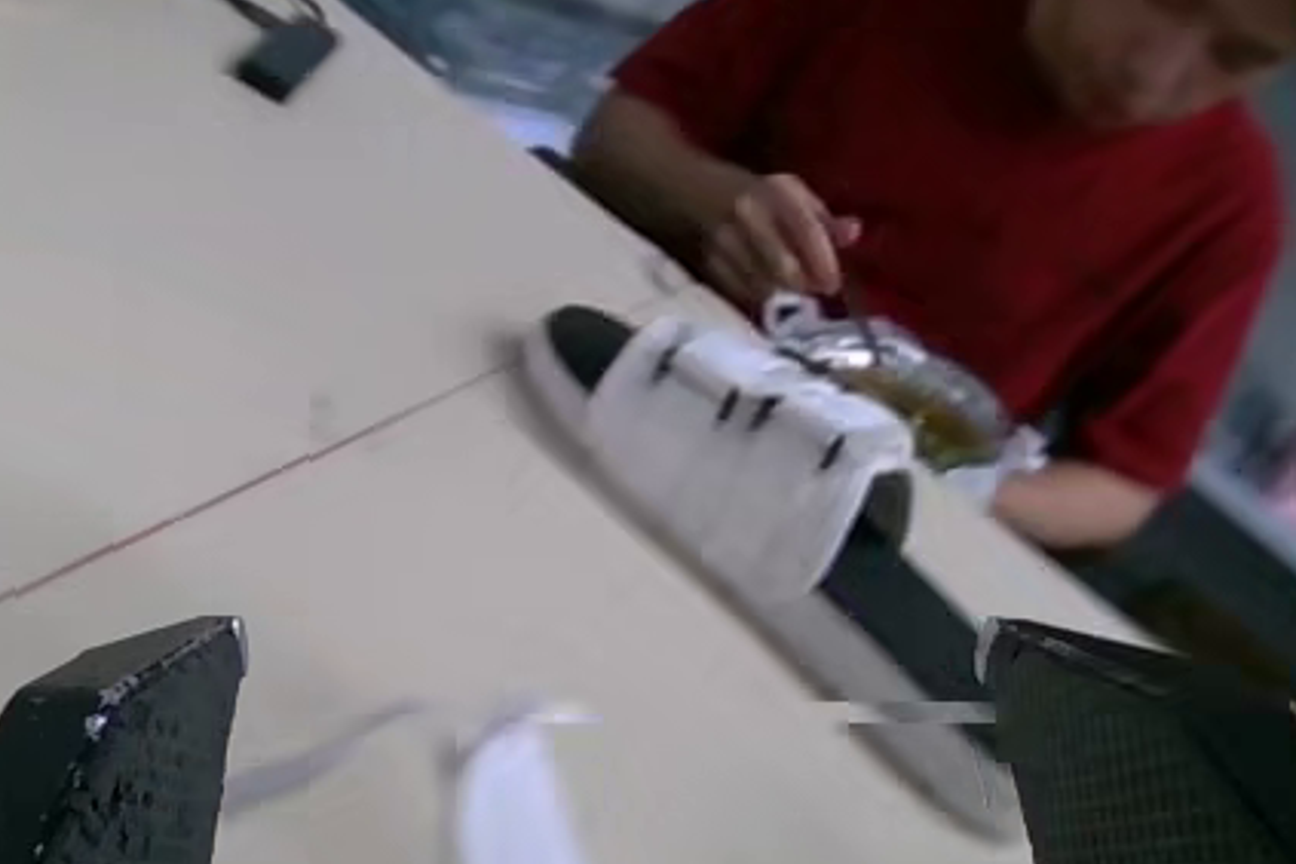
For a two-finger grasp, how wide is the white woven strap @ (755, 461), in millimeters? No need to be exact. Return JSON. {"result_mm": 104}
